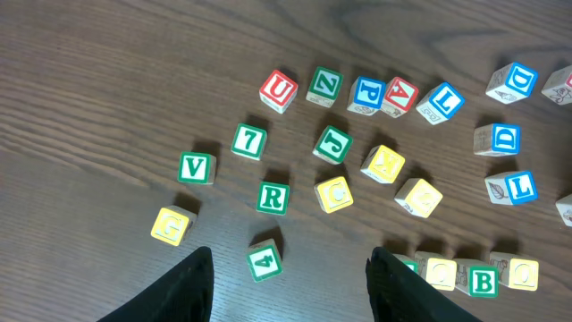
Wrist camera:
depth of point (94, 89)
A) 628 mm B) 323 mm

B

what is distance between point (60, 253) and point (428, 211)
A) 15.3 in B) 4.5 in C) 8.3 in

A

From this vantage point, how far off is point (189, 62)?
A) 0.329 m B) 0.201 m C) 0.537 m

A

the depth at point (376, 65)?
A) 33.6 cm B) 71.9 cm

A

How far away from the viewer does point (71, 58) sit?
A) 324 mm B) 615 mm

A

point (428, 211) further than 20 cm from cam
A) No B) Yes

B

